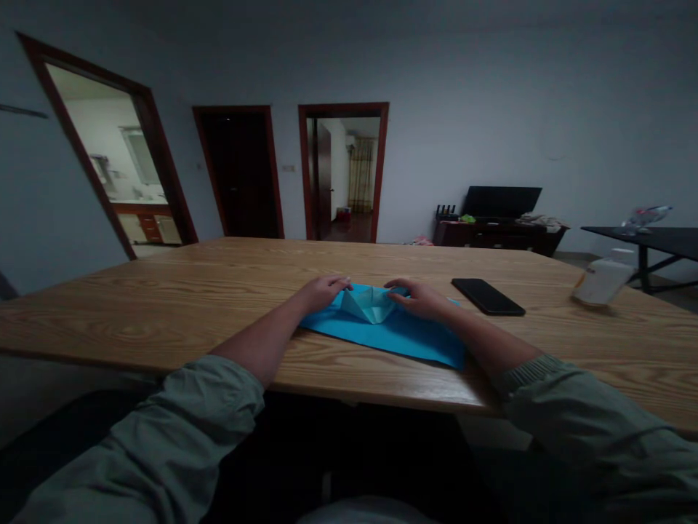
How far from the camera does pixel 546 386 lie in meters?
0.23

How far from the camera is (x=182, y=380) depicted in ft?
0.76

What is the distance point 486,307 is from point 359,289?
0.26m

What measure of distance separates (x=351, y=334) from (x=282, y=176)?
8.145 feet

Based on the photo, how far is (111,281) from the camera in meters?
0.54

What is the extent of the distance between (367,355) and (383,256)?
496mm

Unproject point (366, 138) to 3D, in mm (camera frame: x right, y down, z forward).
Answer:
(347, -3282, 4492)

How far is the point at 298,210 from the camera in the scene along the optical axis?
2.55m

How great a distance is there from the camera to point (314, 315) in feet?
1.39

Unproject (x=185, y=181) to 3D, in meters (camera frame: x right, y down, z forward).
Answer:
(-1.540, -1.004, 2.109)

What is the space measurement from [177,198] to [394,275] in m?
2.46

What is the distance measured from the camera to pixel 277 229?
8.826 feet

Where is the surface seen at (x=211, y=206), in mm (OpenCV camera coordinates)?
(-1560, -830, 2547)

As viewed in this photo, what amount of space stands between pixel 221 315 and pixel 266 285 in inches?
5.57

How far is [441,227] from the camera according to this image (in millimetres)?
2375

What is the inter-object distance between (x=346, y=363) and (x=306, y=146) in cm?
270.4

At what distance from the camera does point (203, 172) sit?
2.33 metres

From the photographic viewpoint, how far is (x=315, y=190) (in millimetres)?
2565
